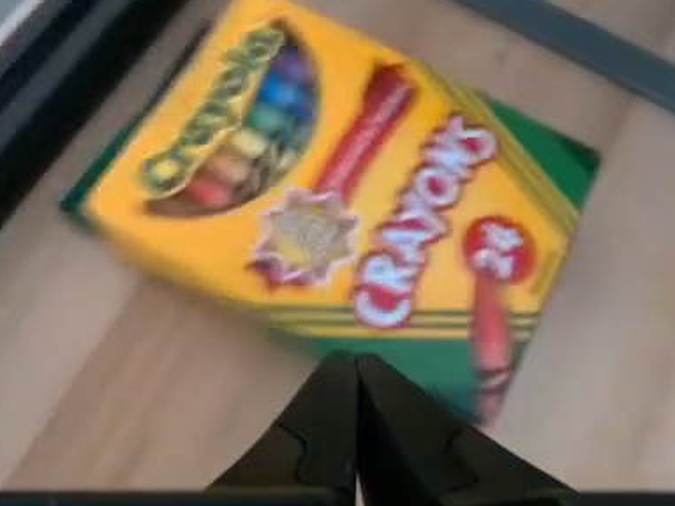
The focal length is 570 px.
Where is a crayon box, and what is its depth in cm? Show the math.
Pixel: (326, 187)
Edge pixels: (157, 103), (547, 293)
Apparent size = sqrt((547 - 157)^2 + (293 - 103)^2) = 434 px
Physical size: about 9.6 cm
Distance from the camera = focal length * physical size / apparent size = 570 * 9.6 / 434 = 12.6 cm
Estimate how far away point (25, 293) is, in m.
0.144
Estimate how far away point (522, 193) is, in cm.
12.7
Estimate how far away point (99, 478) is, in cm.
13.2
